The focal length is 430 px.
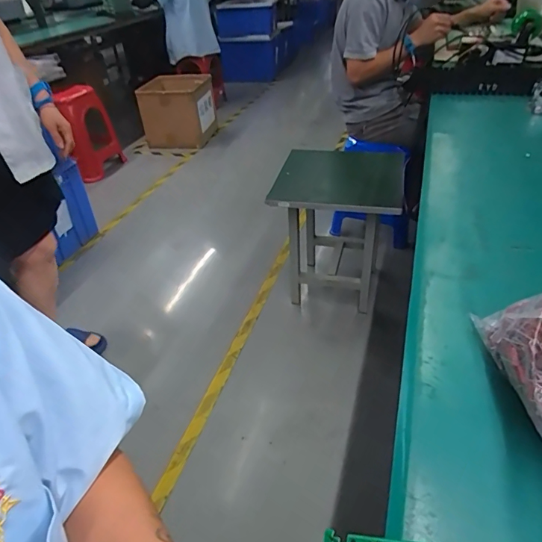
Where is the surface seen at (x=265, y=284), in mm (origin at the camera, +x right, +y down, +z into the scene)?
(-22, 54, 1707)

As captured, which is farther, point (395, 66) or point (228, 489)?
point (395, 66)

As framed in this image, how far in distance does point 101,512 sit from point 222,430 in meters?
0.91

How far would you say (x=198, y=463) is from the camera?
3.747 feet

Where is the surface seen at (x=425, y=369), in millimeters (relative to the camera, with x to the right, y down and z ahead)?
(149, 95, 415)

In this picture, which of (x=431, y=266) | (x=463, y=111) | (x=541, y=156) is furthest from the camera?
(x=463, y=111)

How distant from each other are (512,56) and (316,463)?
120.2 cm

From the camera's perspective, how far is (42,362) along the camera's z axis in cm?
31.5

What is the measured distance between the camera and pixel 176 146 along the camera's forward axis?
2.68 meters

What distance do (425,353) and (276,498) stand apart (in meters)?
0.78

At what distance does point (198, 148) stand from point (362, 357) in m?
1.88

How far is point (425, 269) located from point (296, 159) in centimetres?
102.5

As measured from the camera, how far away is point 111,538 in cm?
30.7

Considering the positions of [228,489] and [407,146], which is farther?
[407,146]

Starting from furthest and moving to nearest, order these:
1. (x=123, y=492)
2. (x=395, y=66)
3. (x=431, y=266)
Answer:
(x=395, y=66) > (x=431, y=266) > (x=123, y=492)

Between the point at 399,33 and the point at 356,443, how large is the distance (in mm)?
1308

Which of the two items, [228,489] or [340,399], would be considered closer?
[228,489]

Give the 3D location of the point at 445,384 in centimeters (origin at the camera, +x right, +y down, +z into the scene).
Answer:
(16.2, 10.5, 40.1)

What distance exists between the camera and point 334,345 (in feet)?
4.82

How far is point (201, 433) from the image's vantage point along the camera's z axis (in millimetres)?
1202

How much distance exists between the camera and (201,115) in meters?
2.76

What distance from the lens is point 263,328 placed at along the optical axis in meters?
1.54

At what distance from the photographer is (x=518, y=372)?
1.148ft
